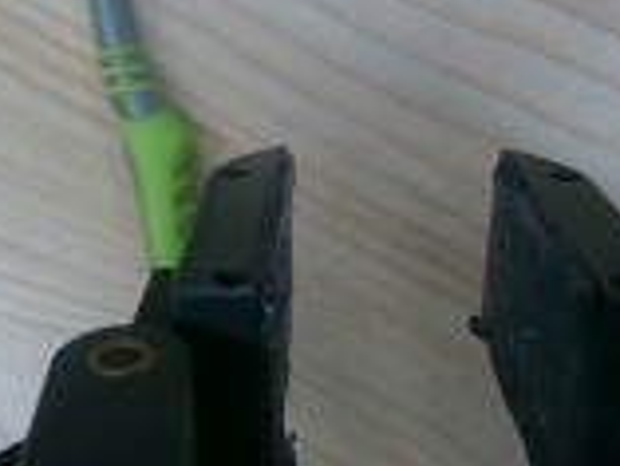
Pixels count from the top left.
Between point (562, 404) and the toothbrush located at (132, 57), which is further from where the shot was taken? the toothbrush located at (132, 57)
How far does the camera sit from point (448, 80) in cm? 15.2 centimeters
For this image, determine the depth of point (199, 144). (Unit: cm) 15.2 centimeters
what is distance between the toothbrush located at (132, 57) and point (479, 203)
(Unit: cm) 6.5 centimeters
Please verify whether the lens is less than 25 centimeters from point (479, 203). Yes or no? yes
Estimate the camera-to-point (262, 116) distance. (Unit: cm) 15.2 centimeters
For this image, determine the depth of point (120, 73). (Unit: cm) 14.3 centimeters
